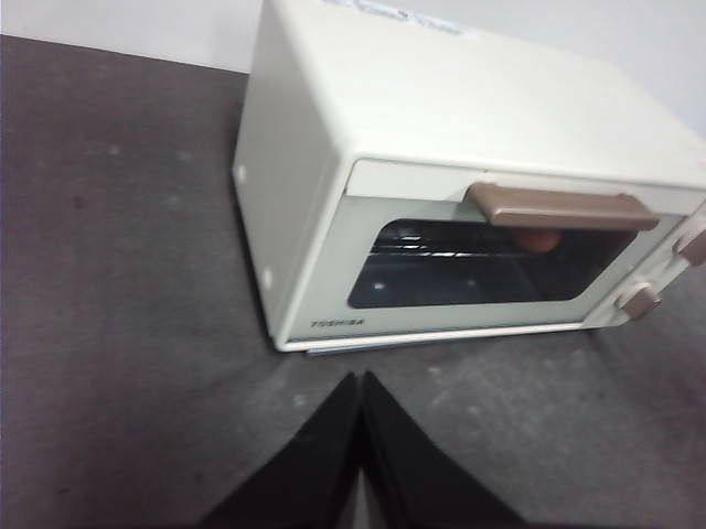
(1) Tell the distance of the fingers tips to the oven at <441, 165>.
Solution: 6.6 inches from the fingertips.
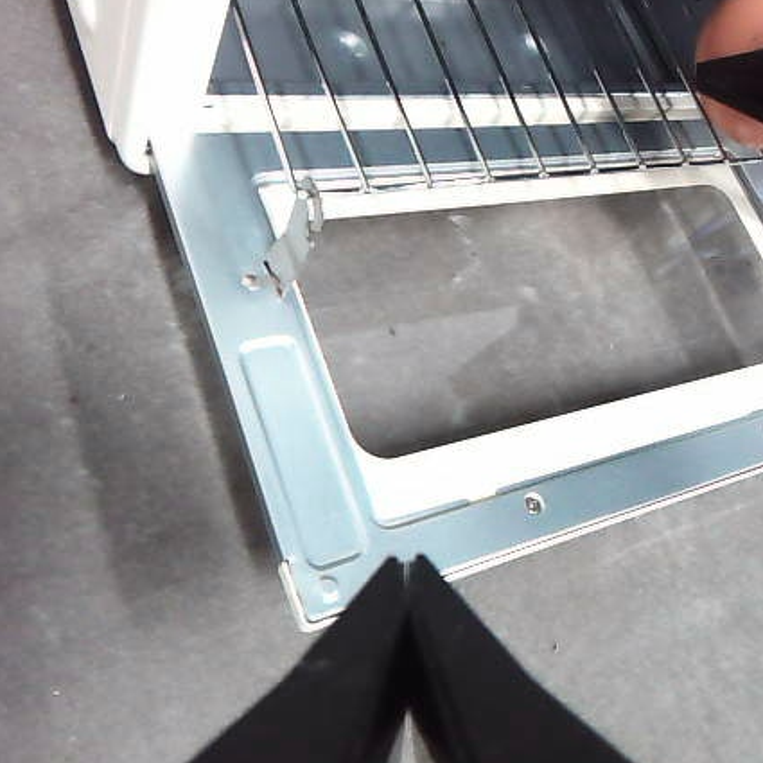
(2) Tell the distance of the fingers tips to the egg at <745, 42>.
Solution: 10.9 inches from the fingertips.
